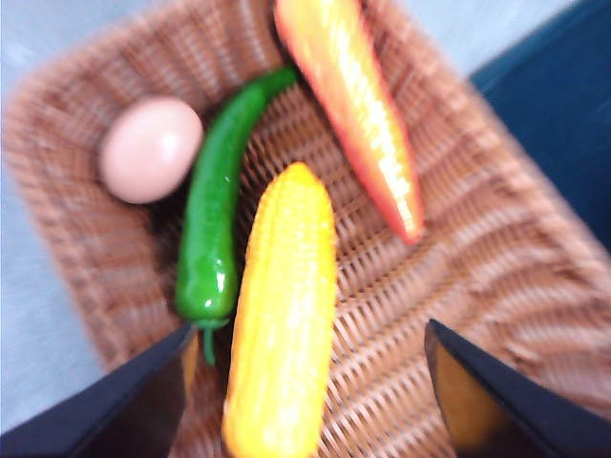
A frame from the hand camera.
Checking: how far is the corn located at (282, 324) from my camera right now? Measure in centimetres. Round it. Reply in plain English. Maybe 18 cm.
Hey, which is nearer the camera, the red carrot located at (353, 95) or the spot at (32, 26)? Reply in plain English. The red carrot located at (353, 95) is nearer.
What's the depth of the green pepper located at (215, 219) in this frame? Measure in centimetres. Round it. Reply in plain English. Around 22 cm.
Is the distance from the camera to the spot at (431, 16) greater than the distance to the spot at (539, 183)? yep
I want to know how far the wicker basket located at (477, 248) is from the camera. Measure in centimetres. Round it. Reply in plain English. Looks like 22 cm.
